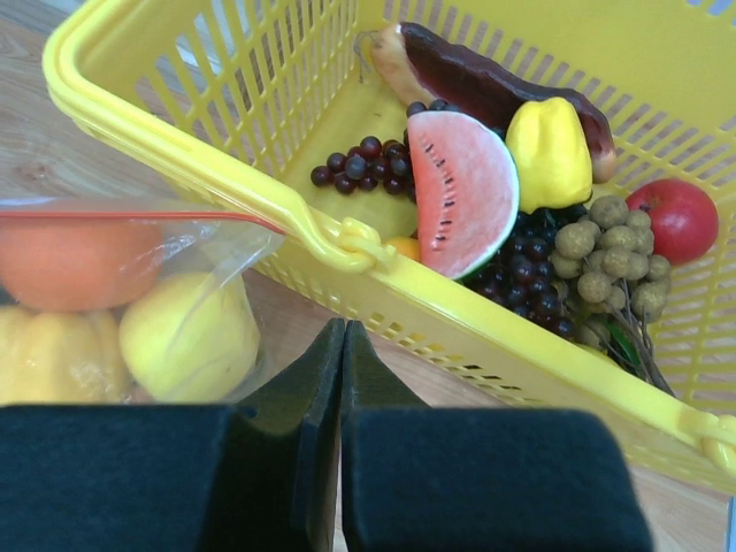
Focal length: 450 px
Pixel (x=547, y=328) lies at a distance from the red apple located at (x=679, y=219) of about 16.9 centimetres.
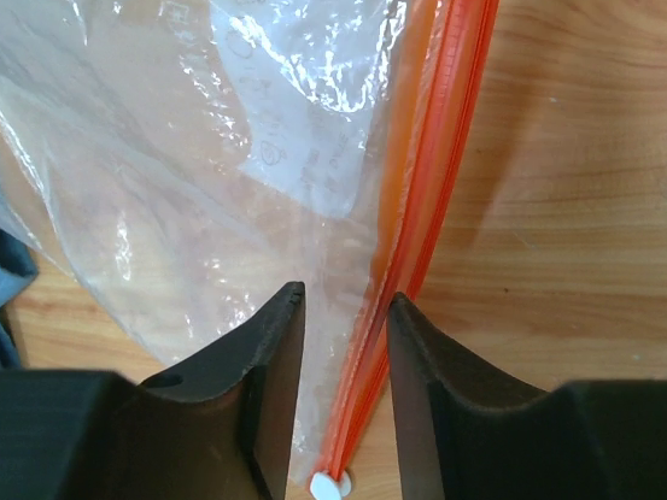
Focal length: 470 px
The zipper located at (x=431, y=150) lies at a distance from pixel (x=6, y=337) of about 35.3 centimetres.
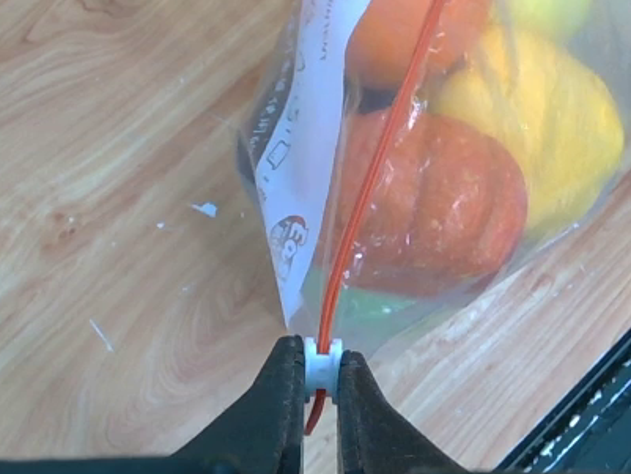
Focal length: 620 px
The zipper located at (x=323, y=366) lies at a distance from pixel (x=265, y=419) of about 3.7 centimetres.
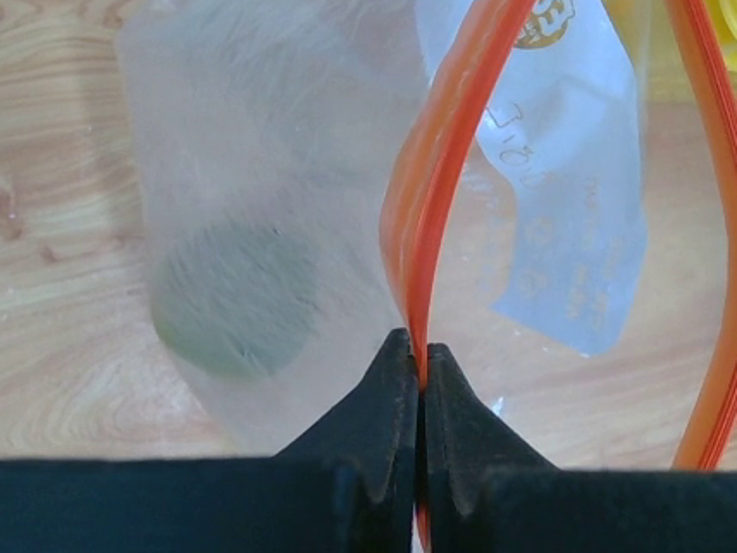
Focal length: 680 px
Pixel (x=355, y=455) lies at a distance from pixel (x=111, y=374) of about 32.0 centimetres.
